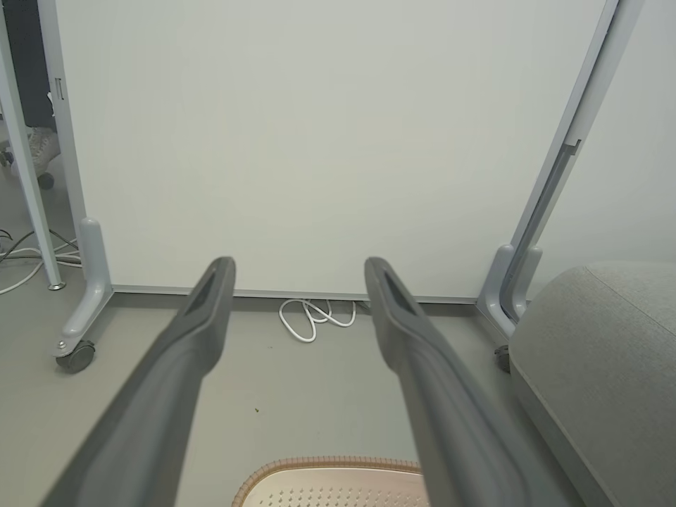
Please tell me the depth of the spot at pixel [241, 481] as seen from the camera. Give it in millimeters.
Estimated at 517 millimeters.

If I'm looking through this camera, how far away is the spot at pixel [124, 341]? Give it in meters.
Somewhere near 0.710 meters.

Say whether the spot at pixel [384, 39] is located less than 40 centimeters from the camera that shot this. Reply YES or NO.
NO.

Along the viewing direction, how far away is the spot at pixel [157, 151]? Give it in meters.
The depth is 0.623 meters.

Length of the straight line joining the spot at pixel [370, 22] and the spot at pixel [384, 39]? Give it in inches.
Just about 1.4 inches.

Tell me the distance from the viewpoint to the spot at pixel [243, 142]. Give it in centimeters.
Around 64.2 centimeters.

